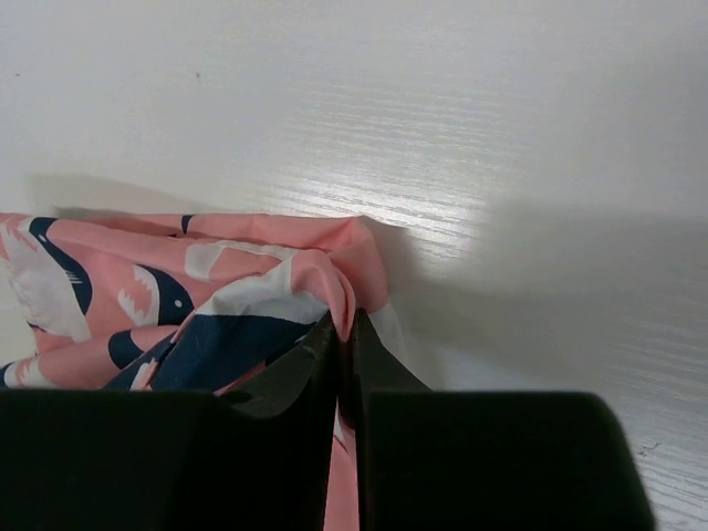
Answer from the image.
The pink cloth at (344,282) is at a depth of 14.3 cm.
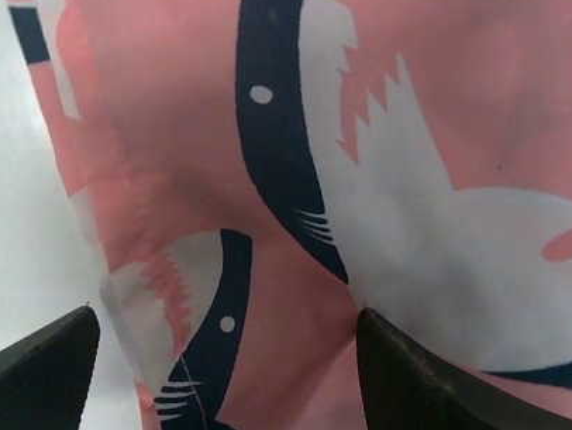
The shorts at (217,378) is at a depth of 13.8 cm.
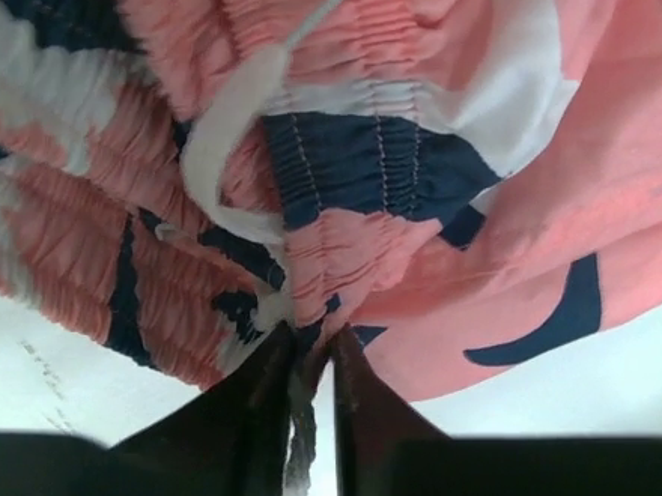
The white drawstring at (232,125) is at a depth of 10.0 cm.
